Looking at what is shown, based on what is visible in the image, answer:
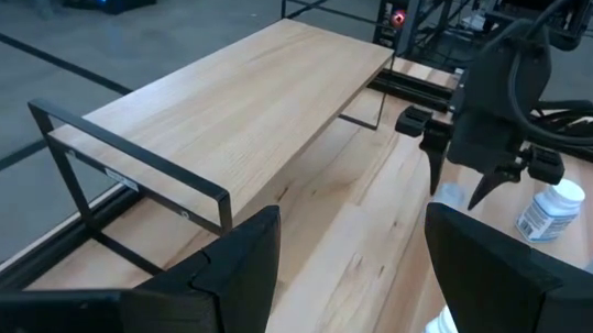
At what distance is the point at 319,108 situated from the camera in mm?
395

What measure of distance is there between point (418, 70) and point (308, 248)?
56.5 centimetres

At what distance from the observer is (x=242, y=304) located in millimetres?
73

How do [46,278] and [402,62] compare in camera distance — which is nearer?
[46,278]

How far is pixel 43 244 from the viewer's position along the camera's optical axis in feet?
1.303

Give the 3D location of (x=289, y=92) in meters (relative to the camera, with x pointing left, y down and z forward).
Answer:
(0.007, -0.086, 0.415)

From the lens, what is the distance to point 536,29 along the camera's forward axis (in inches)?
10.22

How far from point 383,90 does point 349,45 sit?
221mm

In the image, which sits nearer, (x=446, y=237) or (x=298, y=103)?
(x=446, y=237)

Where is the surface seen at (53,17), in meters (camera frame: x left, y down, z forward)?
(2.098, -1.296, 3.170)

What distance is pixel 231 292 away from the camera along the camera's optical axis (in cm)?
6.7

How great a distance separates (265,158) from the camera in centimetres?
32.4

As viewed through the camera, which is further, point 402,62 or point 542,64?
point 402,62

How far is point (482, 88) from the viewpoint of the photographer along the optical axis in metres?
0.293

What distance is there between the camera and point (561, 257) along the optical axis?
0.439 metres

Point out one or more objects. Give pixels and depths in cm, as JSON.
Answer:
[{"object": "shelf board", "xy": [240, 106], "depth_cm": 38.7}]

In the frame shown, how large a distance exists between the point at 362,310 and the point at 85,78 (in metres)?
2.637

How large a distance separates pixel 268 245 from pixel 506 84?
0.280 meters
